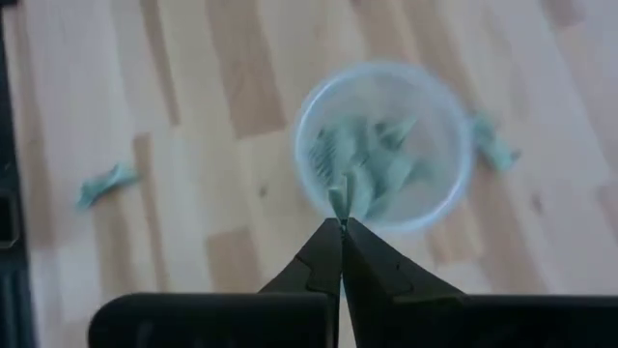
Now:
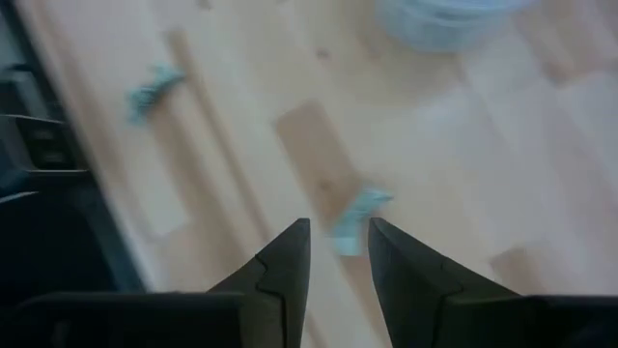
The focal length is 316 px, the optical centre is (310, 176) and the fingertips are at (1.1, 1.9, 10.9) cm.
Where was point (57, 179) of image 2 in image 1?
out of view
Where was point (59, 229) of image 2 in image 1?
out of view
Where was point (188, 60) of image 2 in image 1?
[147, 162]
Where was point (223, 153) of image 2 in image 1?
[154, 253]
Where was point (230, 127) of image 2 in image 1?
[166, 232]
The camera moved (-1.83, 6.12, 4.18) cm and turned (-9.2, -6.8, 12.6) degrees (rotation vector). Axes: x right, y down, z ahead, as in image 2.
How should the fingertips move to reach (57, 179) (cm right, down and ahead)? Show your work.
Same point in image 1: out of view, so can't triangulate
Depth ≈ 21.7 cm
Right of the camera ≈ -17.6 cm
Down from the camera ≈ 0.2 cm
From the fingertips = (right, down, depth) - fingertips = (-17.6, 0.2, 21.7) - (1.1, 1.9, 10.9) = (-18.7, -1.7, 10.8) cm
Is that point where the fingertips would close? no
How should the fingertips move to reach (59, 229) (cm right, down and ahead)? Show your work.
Same point in image 1: out of view, so can't triangulate
Depth ≈ 25.0 cm
Right of the camera ≈ -20.2 cm
Down from the camera ≈ 4.2 cm
From the fingertips = (right, down, depth) - fingertips = (-20.2, 4.2, 25.0) - (1.1, 1.9, 10.9) = (-21.3, 2.3, 14.1) cm
Is that point where the fingertips would close? no
